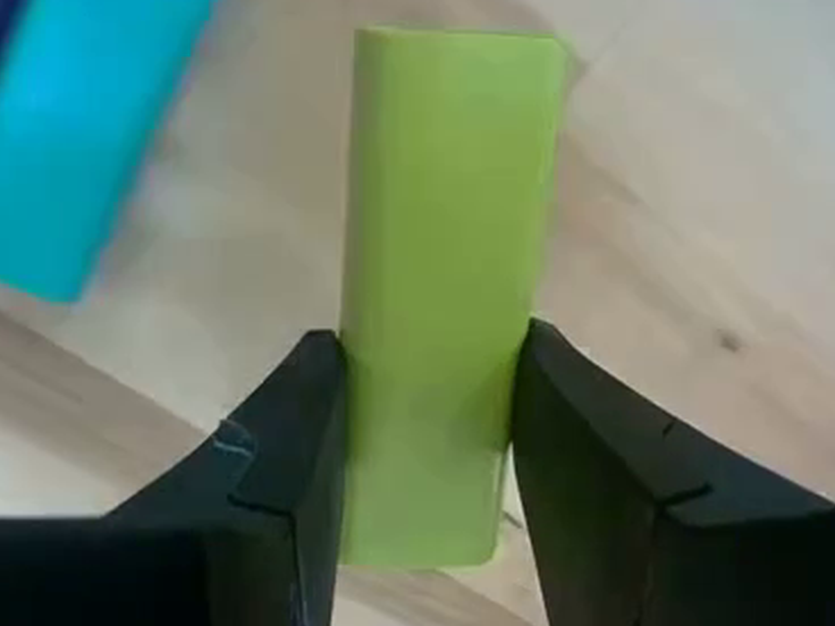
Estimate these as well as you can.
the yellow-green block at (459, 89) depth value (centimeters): 8.6
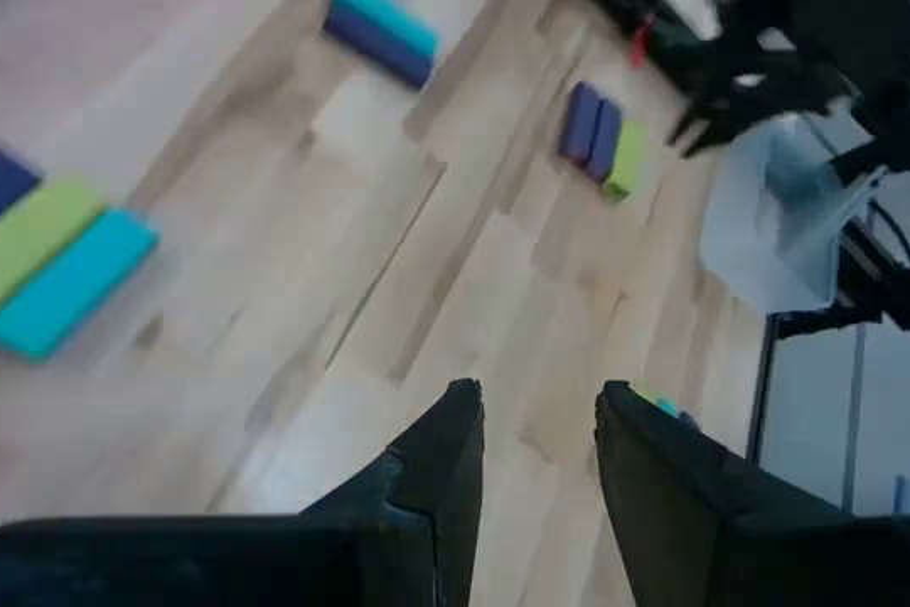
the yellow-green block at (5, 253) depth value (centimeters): 23.2
